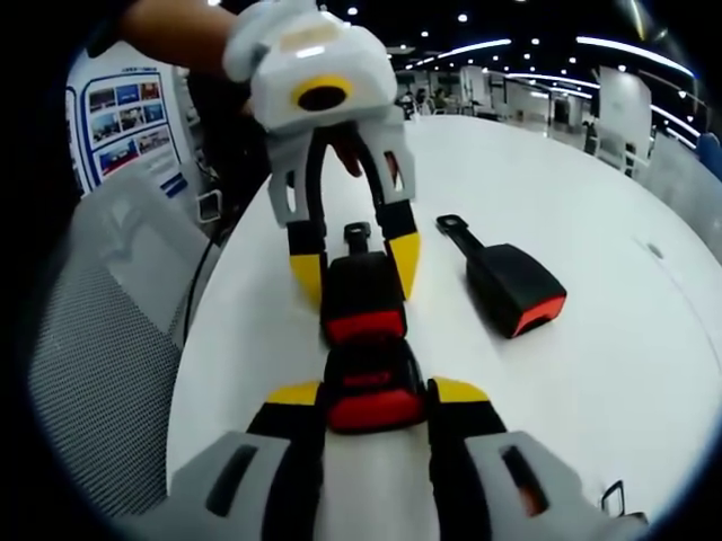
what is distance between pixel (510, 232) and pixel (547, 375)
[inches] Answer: 6.3
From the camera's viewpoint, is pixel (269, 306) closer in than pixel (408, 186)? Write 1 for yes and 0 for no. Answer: 0
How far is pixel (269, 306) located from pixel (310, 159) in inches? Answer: 4.8
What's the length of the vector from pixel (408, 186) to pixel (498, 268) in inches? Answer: 3.2
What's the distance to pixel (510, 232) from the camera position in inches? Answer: 8.6
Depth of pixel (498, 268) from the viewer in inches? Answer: 5.7
